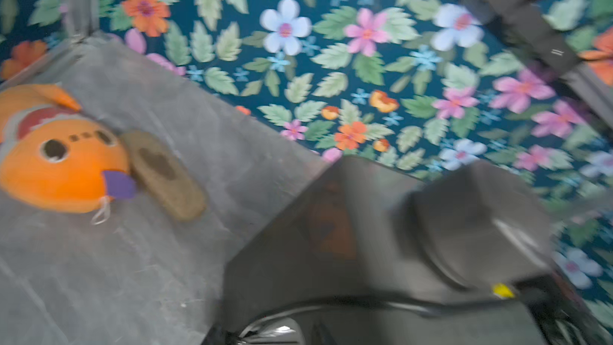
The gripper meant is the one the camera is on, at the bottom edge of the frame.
How far to go forward till I'm level with the orange plush fish at (60,159) in centimetres?
18.2
Is the orange plush fish at (60,159) on the left or right of the gripper as seen in the photo?
left
